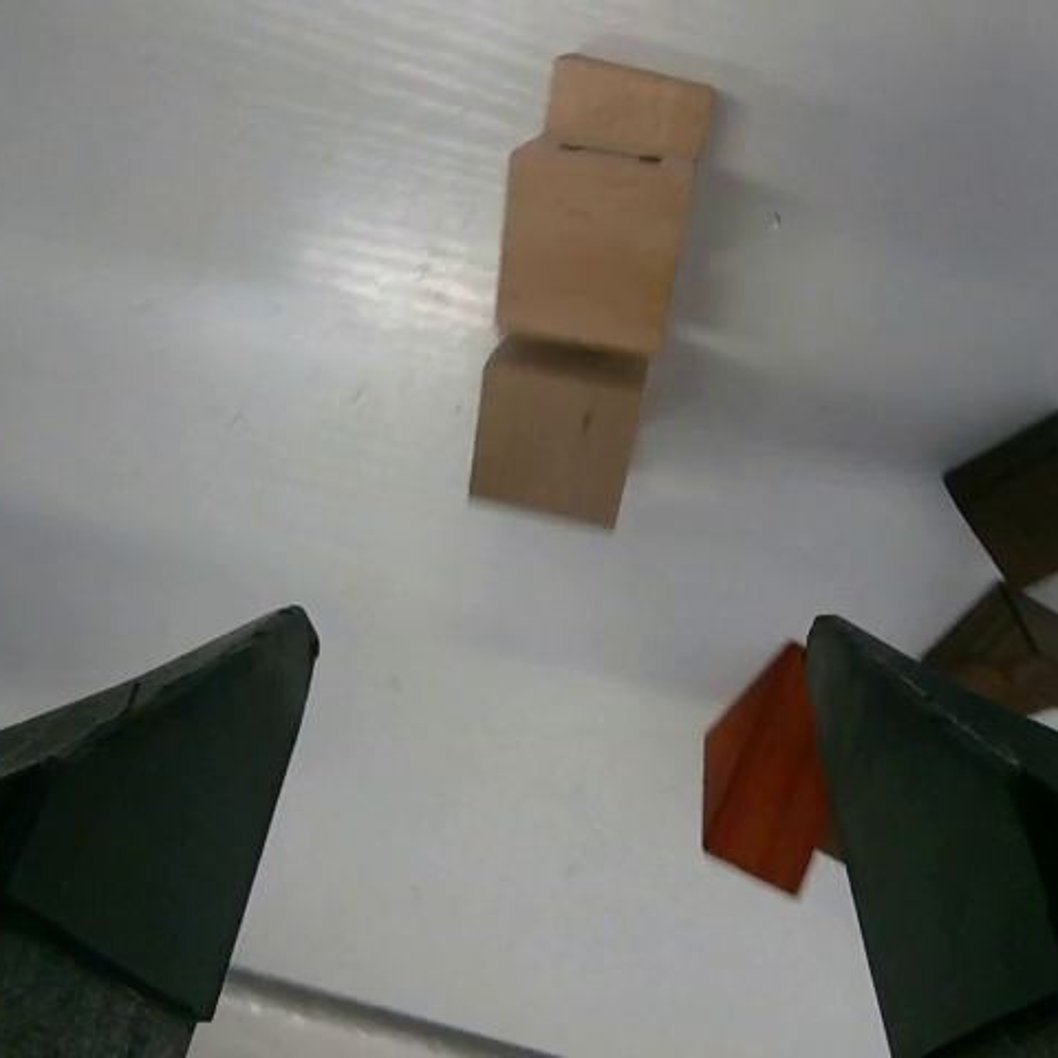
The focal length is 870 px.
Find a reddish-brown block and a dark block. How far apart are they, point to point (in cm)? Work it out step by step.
Reddish-brown block: pixel (768, 821), depth: about 21.9 cm
Dark block: pixel (1041, 501), depth: about 18.6 cm
Difference in the image plane: about 9.6 cm
Depth difference = 21.9 - 18.6 = 3.3 cm
Distance = sqrt(difference in the image plane^2 + depth difference^2) = sqrt(9.6^2 + 3.3^2) = 10.2 cm
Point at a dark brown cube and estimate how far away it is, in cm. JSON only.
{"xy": [1017, 651], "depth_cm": 19.3}
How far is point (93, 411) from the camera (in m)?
0.22
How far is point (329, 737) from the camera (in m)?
0.27
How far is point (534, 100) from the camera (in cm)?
17.2
